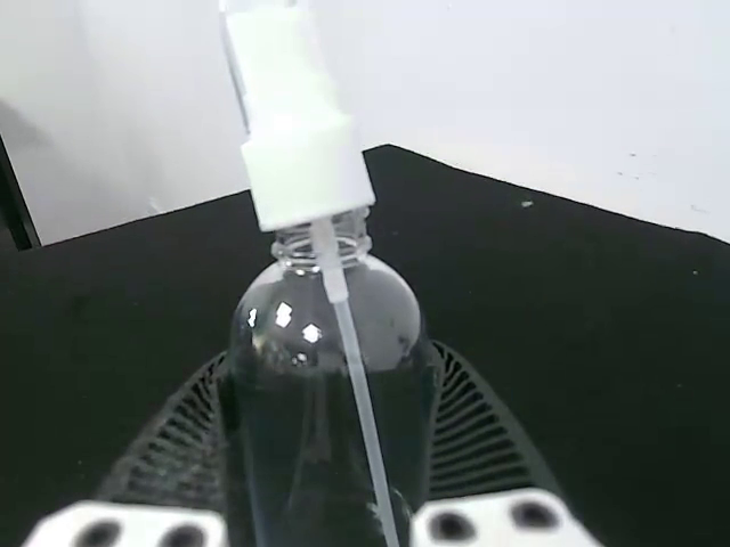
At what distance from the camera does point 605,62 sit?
32.0 centimetres

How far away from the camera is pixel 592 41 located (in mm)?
322

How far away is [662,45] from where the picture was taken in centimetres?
29.4
